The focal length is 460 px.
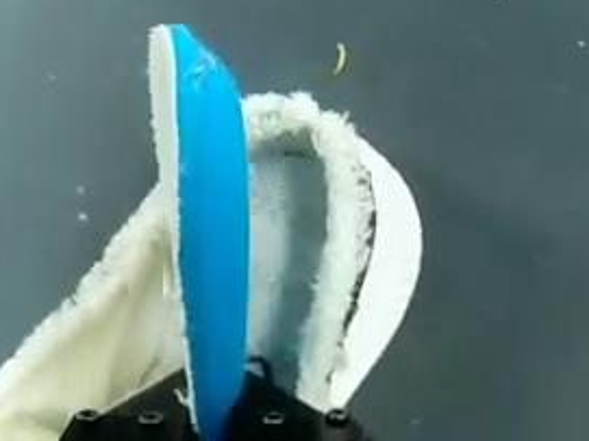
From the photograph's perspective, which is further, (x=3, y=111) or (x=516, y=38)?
(x=3, y=111)

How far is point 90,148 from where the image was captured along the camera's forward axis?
21.7 cm

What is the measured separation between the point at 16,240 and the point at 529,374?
266 mm

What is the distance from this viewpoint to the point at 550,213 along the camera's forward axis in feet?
0.45

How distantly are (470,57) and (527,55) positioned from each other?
22 millimetres

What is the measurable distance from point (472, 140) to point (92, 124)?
0.594ft

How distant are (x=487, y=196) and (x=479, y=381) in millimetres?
62

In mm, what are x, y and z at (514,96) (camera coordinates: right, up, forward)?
(79, 42, 145)

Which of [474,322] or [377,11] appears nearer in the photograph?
[474,322]

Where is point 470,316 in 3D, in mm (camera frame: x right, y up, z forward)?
(60, -32, 146)

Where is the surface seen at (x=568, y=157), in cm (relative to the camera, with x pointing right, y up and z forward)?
(9.5, 2.0, 13.7)

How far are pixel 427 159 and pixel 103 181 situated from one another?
0.15 m

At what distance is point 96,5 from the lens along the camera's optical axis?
0.23 m

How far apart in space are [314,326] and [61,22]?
0.24m

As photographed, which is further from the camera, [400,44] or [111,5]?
[111,5]

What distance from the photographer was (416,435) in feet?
0.48

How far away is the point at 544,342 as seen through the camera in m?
0.14

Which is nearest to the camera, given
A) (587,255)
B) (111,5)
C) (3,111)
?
(587,255)

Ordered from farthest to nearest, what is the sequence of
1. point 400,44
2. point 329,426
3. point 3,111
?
point 3,111
point 400,44
point 329,426

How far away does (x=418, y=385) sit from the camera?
0.15 m

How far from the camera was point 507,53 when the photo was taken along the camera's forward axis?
5.77 inches

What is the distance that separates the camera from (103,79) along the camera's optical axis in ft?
0.72

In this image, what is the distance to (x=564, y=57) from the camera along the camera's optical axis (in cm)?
13.8
